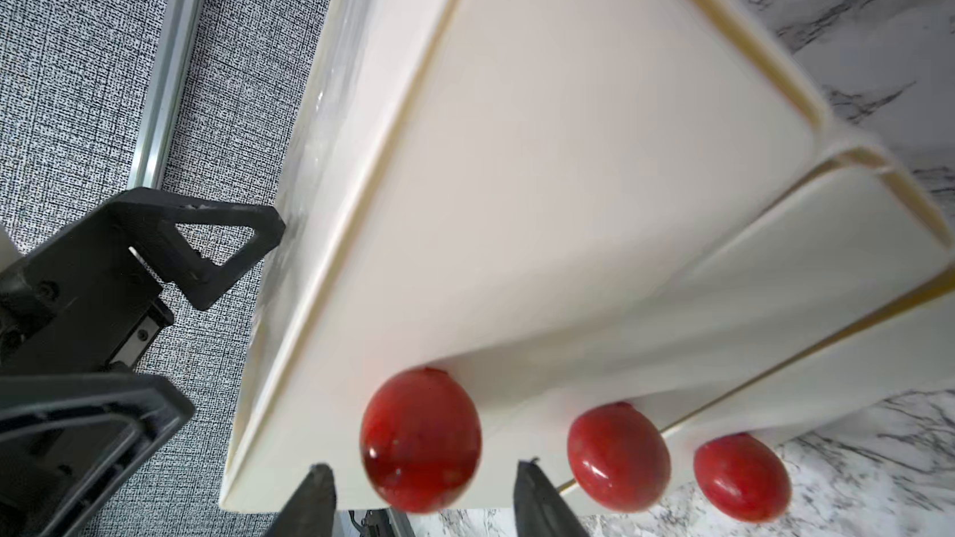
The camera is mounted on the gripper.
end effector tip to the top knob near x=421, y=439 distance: 1.6cm
